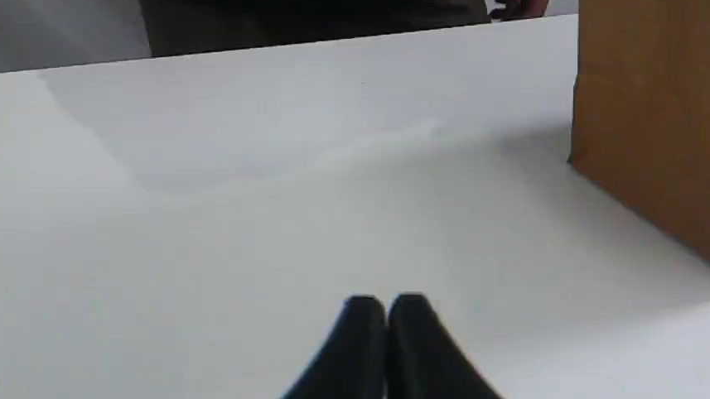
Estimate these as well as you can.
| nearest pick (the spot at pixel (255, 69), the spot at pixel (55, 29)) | the spot at pixel (255, 69) |
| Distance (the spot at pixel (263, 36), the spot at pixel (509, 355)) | 53.1 cm |
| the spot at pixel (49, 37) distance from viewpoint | 105.2 cm |
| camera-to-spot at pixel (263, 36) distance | 78.5 cm |
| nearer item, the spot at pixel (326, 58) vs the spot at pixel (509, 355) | the spot at pixel (509, 355) |
